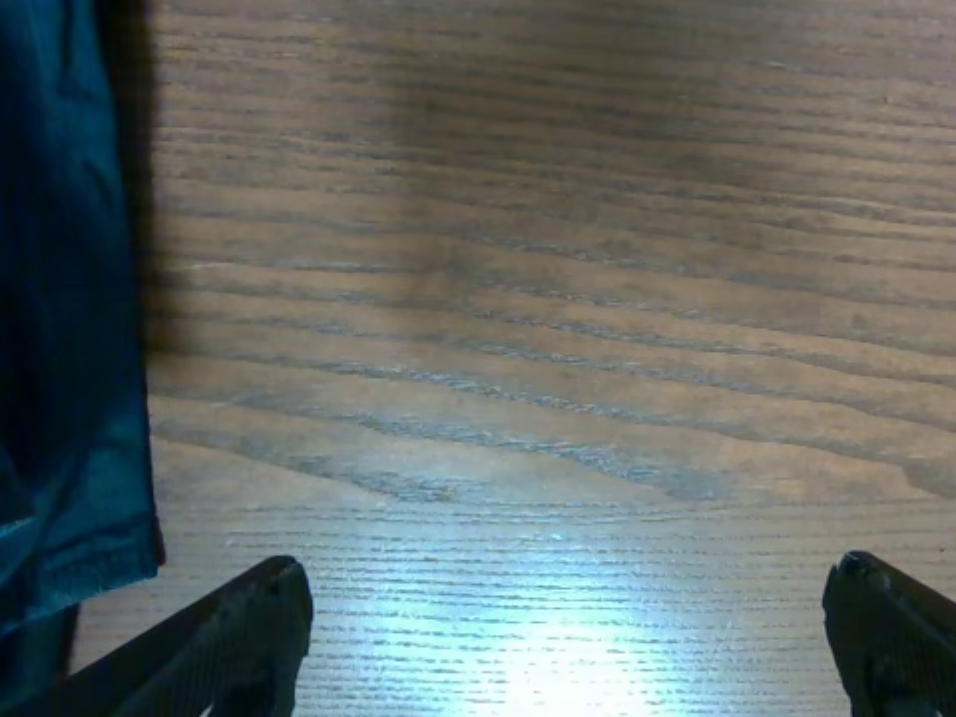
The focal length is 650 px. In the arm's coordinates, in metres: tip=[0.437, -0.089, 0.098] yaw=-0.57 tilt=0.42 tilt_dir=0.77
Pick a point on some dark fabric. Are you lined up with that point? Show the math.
Dark fabric: pixel (40, 498)
Where the gripper would land: (532, 453)
Error right in the image ≈ -0.127 m
Error up in the image ≈ -0.006 m
Image right, in the arm's axes = (cos(yaw), sin(yaw)) = (cos(-0.57), sin(-0.57)) = (0.842, -0.540)
Image up, in the arm's axes = (-sin(yaw), cos(yaw)) = (0.540, 0.842)
Move = error right · image right + error up · image up = -0.127 · (0.842, -0.540) + (-0.006) · (0.540, 0.842) = (-0.110, 0.064) m
Goal = tip + move = (0.437, -0.089) + (-0.110, 0.064) = (0.327, -0.025) m
Length of the move = √((-0.110)² + 0.064²) = 0.127 m
Lined up (within 0.02 m)? 0.127 ≥ 0.02, so no
